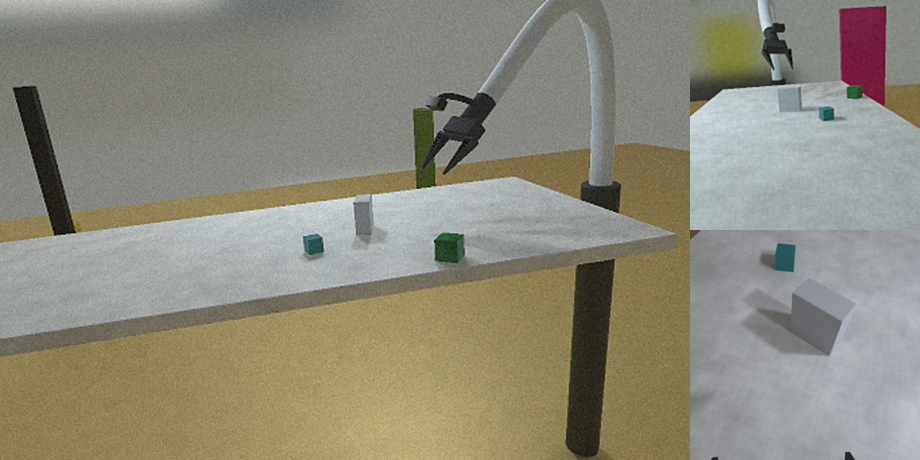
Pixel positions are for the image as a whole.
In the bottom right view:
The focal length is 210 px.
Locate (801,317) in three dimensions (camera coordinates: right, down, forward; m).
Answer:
(-0.004, -0.033, 0.260)

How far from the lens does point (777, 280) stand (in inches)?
13.86

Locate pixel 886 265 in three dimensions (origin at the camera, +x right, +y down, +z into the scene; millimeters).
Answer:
(151, -148, 398)

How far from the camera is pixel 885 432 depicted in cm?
23.7

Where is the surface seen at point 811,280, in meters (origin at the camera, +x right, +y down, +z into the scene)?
(0.007, -0.076, 0.250)

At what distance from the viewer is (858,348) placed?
29.4cm

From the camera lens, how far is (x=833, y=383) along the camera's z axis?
0.861ft

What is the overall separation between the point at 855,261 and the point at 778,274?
14.8 centimetres

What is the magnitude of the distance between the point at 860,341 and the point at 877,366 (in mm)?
41

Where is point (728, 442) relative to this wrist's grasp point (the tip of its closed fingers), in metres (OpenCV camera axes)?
(-0.067, 0.038, 0.102)

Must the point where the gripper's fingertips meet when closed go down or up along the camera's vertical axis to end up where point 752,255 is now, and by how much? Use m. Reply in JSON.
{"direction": "up", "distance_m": 0.224}

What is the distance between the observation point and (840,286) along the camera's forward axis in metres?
0.357

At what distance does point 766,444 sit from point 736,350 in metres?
0.122

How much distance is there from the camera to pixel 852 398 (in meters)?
0.255

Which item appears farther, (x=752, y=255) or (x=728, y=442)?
(x=752, y=255)

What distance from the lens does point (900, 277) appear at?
383 millimetres

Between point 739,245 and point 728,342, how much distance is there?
0.217 m

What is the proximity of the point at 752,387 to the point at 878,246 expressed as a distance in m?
0.369

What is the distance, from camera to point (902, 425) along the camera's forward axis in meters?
0.243

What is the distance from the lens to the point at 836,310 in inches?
9.01

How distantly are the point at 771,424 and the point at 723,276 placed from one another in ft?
0.826
